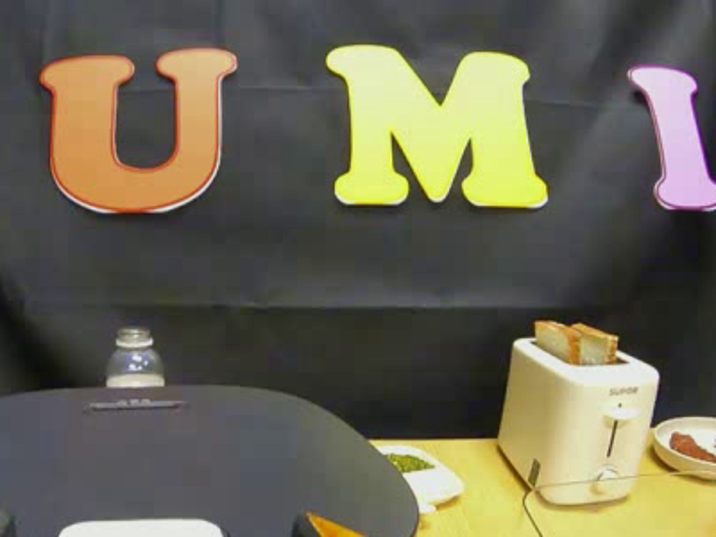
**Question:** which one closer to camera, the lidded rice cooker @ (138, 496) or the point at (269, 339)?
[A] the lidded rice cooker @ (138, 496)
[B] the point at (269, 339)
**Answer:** A

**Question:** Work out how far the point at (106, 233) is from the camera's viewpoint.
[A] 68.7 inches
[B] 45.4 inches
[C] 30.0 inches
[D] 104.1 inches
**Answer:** C

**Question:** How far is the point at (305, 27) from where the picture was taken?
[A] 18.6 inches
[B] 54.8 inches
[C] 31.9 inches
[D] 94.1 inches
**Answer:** C

